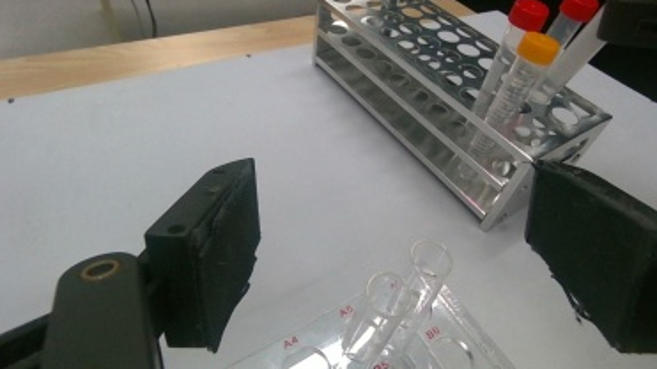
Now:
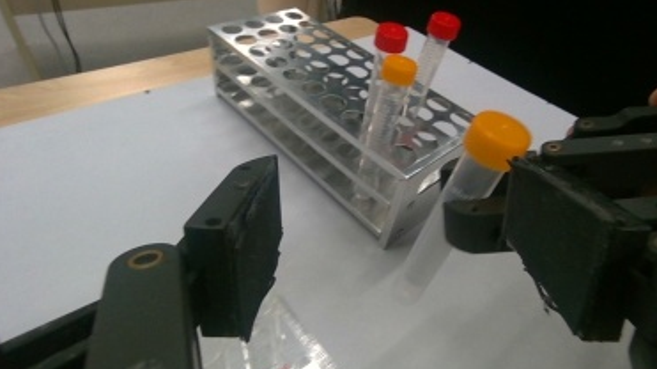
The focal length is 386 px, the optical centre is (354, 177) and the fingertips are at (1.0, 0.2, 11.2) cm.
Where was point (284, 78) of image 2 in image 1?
[396, 50]
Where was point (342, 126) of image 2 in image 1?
[461, 102]
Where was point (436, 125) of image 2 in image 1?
[554, 111]
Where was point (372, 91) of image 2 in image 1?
[495, 69]
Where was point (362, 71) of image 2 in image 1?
[473, 50]
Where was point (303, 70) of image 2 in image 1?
[415, 43]
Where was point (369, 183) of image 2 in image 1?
[479, 163]
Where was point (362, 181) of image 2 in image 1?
[472, 160]
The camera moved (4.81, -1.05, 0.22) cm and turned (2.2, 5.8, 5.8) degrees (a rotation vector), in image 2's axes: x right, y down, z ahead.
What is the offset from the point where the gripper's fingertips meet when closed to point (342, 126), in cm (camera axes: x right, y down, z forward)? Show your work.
In image 1: (461, 102)
Lens distortion: small
Without the rotation = (461, 102) rotated by (-2.2, -5.8, -5.8) degrees = (412, 111)
Parallax in x = 412 - 342 = 70 px
Pixels from centre = 412 - 354 = 58 px
Depth = (focal length * move right - pixels from centre * move ahead) / parallax = (386 * 4.81 - 58 * 0.22) / 70 = (1856.66 - 12.76) / 70 = 1843.9 / 70 = 26.3 cm
Right of the camera = (x - centre x) * depth / focal length = (342 - 354) * 26.3 / 386 = -0.8 cm
Down from the camera = (y - centre y) * depth / focal length = (126 - 177) * 26.3 / 386 = -3.5 cm
Offset = (right, down, depth) - fingertips = (-0.8, -3.5, 26.3) - (1.0, 0.2, 11.2) = (-1.8, -3.7, 15.1) cm
Between the fingers? no
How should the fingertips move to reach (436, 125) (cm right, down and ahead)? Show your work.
In image 1: (554, 111)
Lens distortion: small
Without the rotation = (554, 111) rotated by (-2.2, -5.8, -5.8) degrees = (499, 112)
Parallax in x = 499 - 436 = 63 px
Pixels from centre = 499 - 354 = 145 px
Depth = (focal length * move right - pixels from centre * move ahead) / parallax = (386 * 4.81 - 145 * 0.22) / 63 = (1856.66 - 31.9) / 63 = 1824.76 / 63 = 29.0 cm
Right of the camera = (x - centre x) * depth / focal length = (436 - 354) * 29.0 / 386 = 6.2 cm
Down from the camera = (y - centre y) * depth / focal length = (125 - 177) * 29.0 / 386 = -3.9 cm
Offset = (right, down, depth) - fingertips = (6.2, -3.9, 29.0) - (1.0, 0.2, 11.2) = (5.2, -4.1, 17.8) cm
Between the fingers? no
